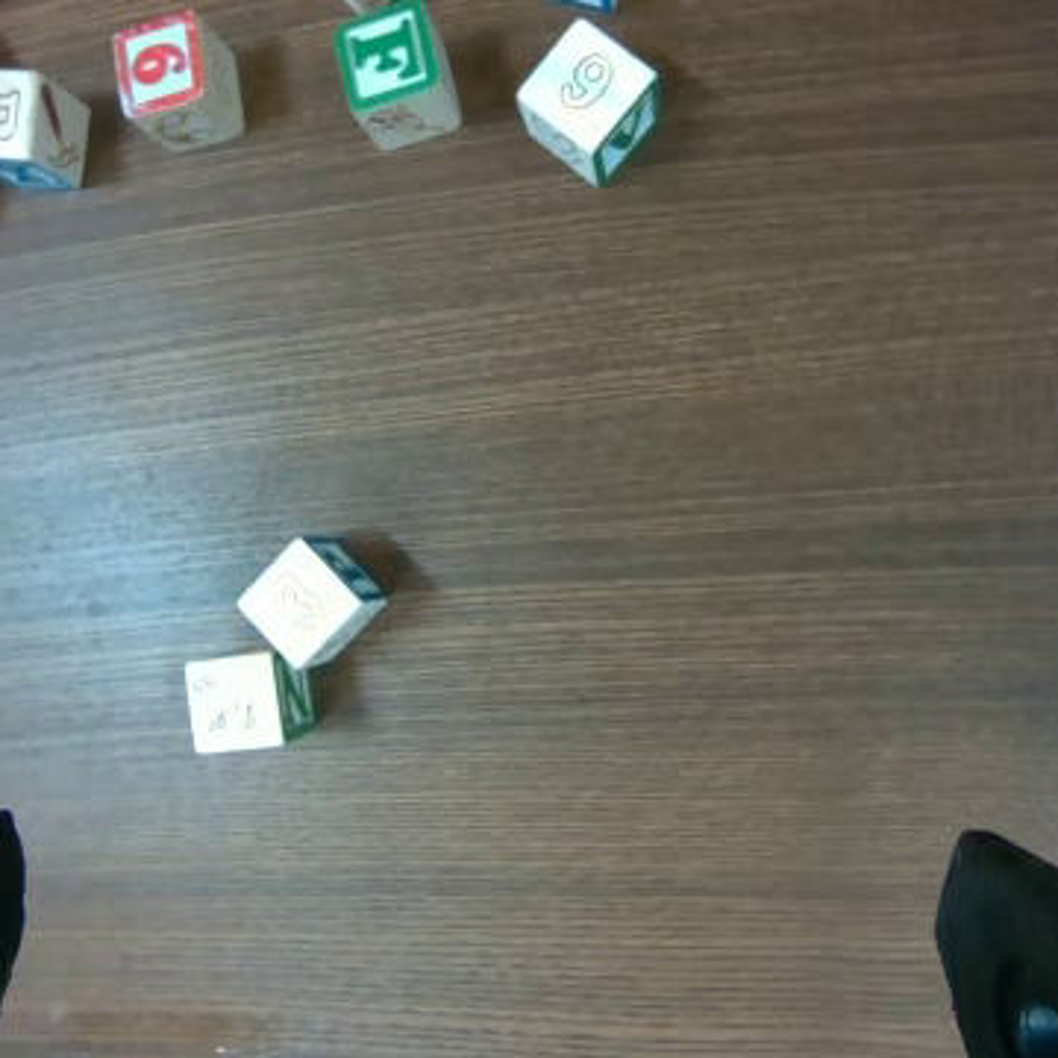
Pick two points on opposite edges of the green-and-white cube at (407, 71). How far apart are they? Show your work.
Physical size ≈ 3.2 cm
Endpoints: (348, 92), (445, 59)
Size in pixels = √((445 - 348)² + (92 - 59)²) = 102 px
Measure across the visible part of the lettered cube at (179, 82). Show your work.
Physical size ≈ 3.8 cm
Endpoints: (122, 97), (236, 68)
Size in pixels = √((236 - 122)² + (97 - 68)²) = 118 px
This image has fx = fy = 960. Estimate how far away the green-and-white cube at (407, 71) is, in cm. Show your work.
Depth = focal length × physical size / size in pixels = 960 × 3.2 / 102 = 30.1 cm
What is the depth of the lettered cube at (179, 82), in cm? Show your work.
Depth = focal length × physical size / size in pixels = 960 × 3.8 / 118 = 30.9 cm
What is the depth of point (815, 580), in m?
0.29
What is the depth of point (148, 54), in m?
0.31
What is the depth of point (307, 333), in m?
0.33
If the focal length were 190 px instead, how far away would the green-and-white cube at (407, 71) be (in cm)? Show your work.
Depth = focal length × physical size / size in pixels = 190 × 3.2 / 102 = 6.0 cm
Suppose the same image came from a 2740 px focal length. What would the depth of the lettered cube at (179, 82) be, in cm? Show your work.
Depth = focal length × physical size / size in pixels = 2740 × 3.8 / 118 = 88.2 cm
